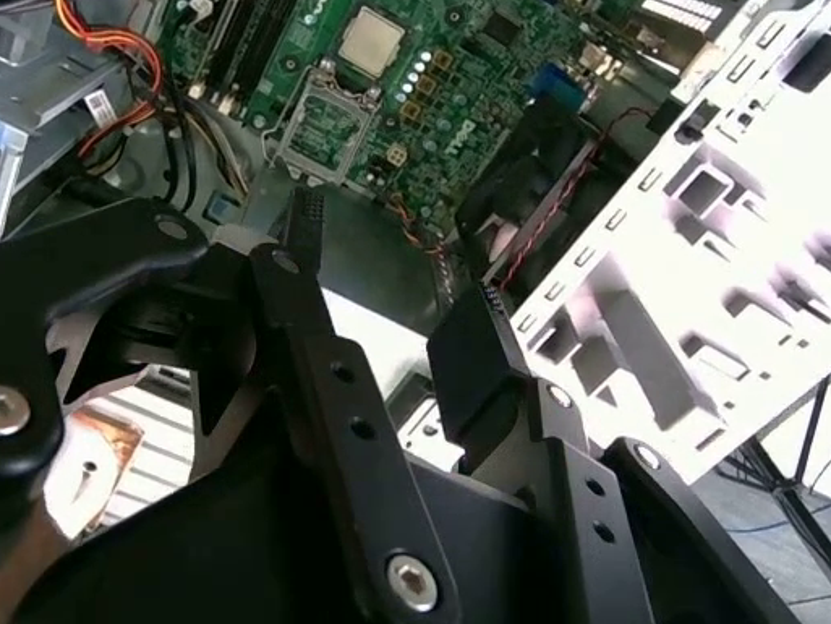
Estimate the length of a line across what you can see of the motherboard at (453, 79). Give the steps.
Actual size ≈ 25.9 cm
Edge pixels: (187, 79), (605, 79)
Size in the image = 605 - 187 = 418 px
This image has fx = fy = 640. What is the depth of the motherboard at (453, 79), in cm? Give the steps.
Distance = focal length × actual size / size in the image = 640 × 25.9 / 418 = 39.7 cm
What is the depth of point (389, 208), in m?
0.470
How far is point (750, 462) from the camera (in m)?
1.434
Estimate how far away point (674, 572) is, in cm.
10.1
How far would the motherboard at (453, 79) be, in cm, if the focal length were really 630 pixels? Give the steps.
Distance = focal length × actual size / size in the image = 630 × 25.9 / 418 = 39.0 cm
